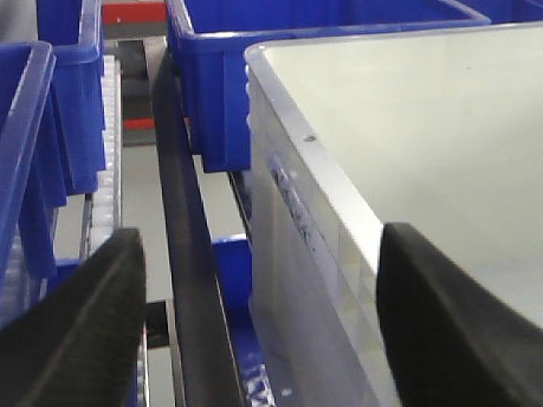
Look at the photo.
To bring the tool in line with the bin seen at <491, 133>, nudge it right.
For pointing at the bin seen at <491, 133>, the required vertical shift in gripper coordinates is down.
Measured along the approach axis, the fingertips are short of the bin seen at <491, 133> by 13.0 inches.
